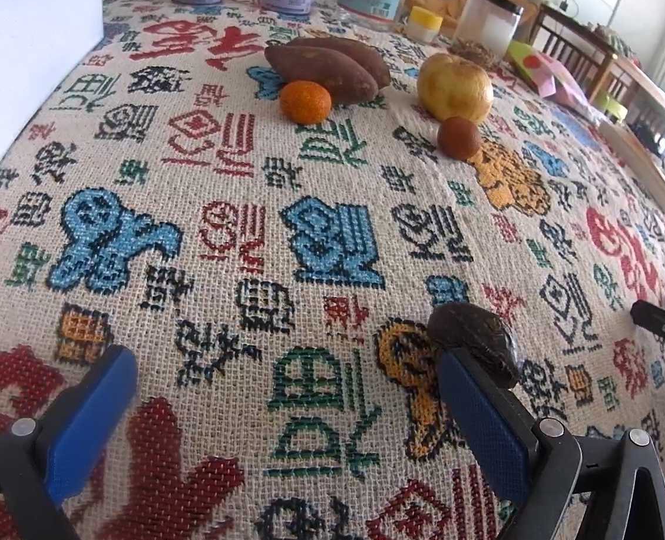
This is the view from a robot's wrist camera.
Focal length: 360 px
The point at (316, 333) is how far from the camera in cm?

13.4

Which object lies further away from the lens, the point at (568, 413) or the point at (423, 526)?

point at (568, 413)

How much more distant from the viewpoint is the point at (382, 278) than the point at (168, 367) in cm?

4.7

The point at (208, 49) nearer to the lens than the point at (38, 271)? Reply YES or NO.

NO

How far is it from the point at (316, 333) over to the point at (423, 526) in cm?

8.3

